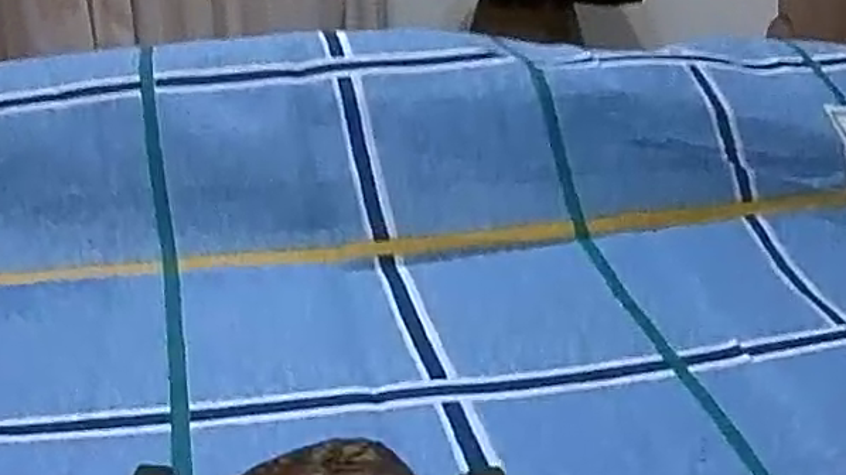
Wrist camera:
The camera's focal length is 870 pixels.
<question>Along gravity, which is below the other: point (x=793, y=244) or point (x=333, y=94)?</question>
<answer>point (x=793, y=244)</answer>
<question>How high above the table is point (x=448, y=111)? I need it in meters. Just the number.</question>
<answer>0.040</answer>
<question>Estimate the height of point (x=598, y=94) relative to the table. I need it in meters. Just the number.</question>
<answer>0.046</answer>
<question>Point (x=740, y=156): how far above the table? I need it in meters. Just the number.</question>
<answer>0.026</answer>
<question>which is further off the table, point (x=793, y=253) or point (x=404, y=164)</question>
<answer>point (x=404, y=164)</answer>
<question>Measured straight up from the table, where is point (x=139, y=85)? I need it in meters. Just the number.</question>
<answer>0.052</answer>
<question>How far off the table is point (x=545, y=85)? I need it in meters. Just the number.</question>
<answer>0.049</answer>
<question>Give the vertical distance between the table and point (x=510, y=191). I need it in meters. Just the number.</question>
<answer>0.016</answer>
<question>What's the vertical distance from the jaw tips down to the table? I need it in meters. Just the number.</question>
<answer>0.066</answer>
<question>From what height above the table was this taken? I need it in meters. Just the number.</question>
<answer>0.163</answer>
